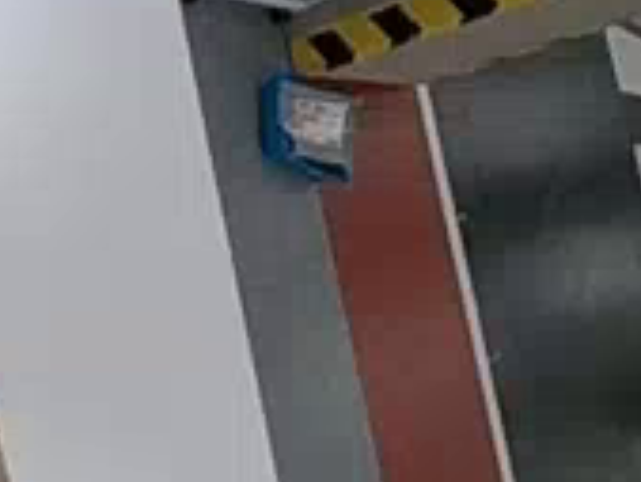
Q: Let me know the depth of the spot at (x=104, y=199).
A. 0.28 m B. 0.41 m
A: B
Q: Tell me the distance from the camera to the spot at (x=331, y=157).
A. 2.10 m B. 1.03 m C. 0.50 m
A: A
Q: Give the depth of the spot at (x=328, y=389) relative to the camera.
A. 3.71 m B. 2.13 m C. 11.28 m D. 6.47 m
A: B
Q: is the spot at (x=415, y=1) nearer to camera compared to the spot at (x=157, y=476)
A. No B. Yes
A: A
